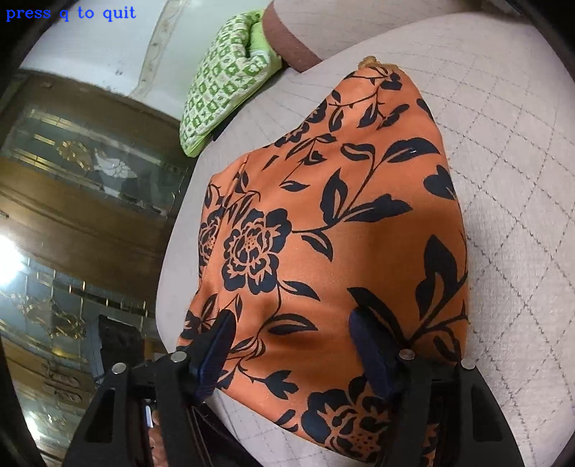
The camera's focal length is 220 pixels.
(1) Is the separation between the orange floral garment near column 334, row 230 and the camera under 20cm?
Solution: yes
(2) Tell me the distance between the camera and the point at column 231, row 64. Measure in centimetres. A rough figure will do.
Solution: approximately 44cm
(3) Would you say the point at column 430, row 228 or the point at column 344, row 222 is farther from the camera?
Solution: the point at column 344, row 222
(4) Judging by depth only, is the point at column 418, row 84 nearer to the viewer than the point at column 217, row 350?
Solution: no
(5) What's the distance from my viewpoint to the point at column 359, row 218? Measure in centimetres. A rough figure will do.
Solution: approximately 12cm
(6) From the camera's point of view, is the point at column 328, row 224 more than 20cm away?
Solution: no
